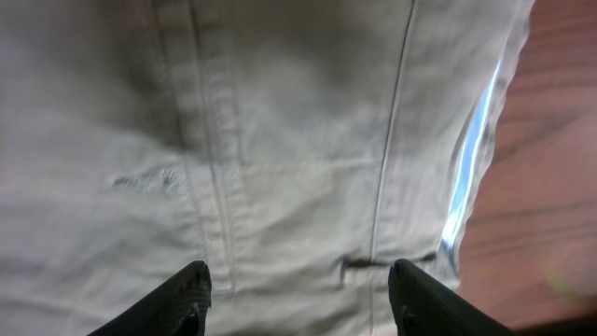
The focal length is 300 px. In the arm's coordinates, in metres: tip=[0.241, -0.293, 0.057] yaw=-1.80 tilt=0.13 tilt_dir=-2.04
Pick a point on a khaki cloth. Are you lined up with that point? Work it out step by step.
Khaki cloth: at (279, 140)
Going straight down, the gripper lands at: (283, 175)
Offset right in the image ≈ -0.002 m
Offset up in the image ≈ 0.019 m
Image right, in the arm's axes = (cos(yaw), sin(yaw)) = (cos(-1.80), sin(-1.80)) = (-0.227, -0.974)
Image up, in the arm's axes = (-sin(yaw), cos(yaw)) = (0.974, -0.227)
Move = offset right × image right + offset up × image up = -0.002 × (-0.227, -0.974) + 0.019 × (0.974, -0.227) = (0.019, -0.002) m
Target = tip + move = (0.241, -0.293) + (0.019, -0.002) = (0.260, -0.295) m
Length of the move = √(0.019² + (-0.002)²) = 0.019 m
Lined up (within 0.02 m)? 0.019 < 0.02, so yes
